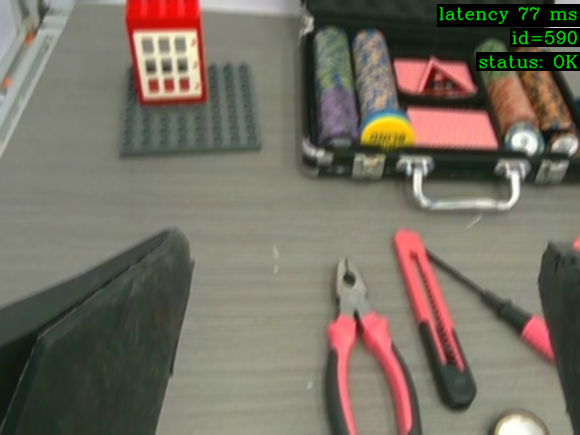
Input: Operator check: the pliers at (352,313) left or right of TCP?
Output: Left.
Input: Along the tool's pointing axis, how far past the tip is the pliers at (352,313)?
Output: 12.9 cm.
